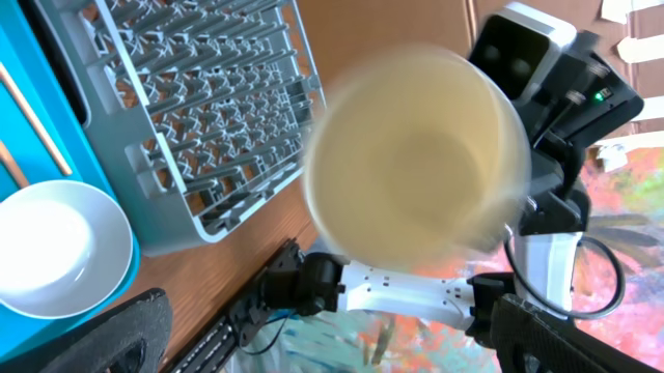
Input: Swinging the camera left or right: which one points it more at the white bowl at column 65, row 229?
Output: left
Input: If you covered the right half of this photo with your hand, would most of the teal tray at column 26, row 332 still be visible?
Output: yes
